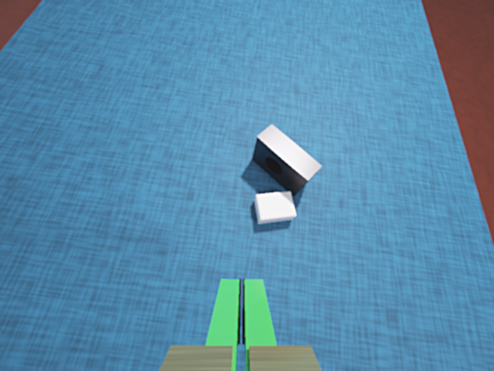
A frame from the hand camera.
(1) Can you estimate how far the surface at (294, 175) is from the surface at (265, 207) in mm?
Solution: 42 mm
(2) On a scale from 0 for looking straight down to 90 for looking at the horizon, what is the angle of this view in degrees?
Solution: 23°
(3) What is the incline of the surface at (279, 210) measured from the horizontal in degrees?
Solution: 0°
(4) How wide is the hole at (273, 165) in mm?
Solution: 23 mm
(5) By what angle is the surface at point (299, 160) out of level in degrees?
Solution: 0°
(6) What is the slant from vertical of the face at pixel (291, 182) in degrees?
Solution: 0°
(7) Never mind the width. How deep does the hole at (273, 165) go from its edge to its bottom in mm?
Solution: 10 mm
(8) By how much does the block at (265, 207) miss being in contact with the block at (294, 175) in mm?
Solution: 5 mm
